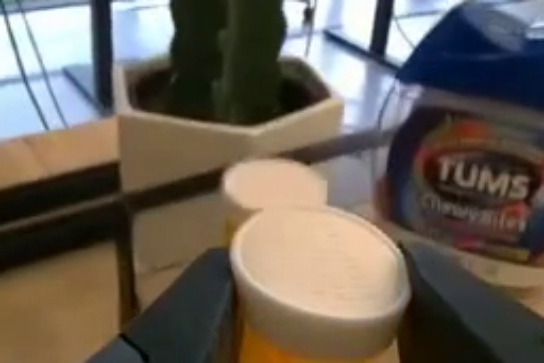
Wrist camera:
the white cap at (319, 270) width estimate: 24 mm.
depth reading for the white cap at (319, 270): 93 mm.
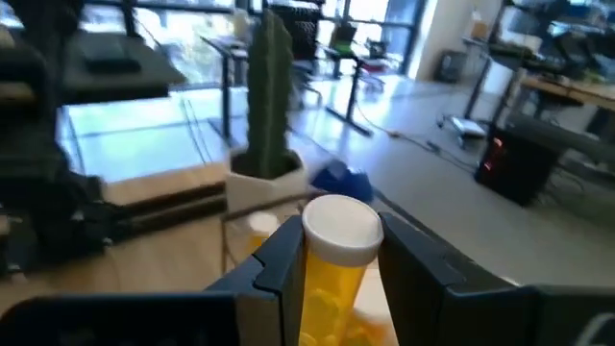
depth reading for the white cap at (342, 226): 93 mm.
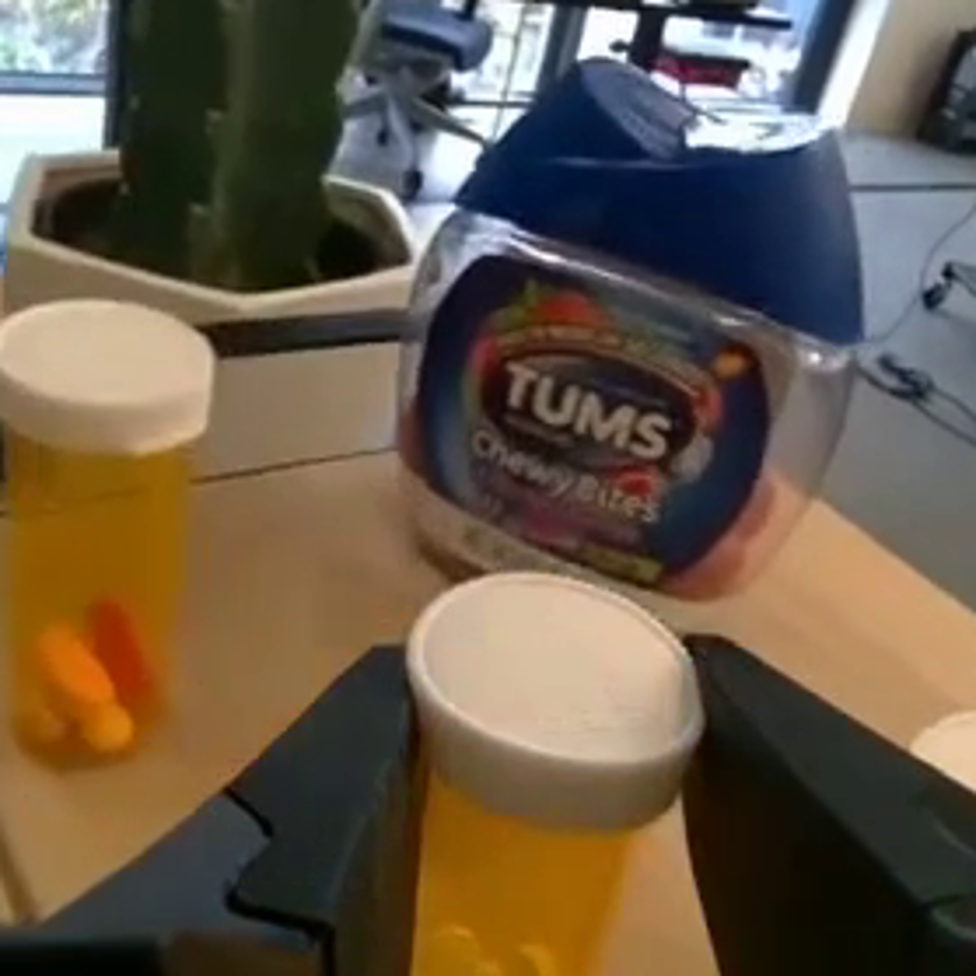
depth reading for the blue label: 186 mm.
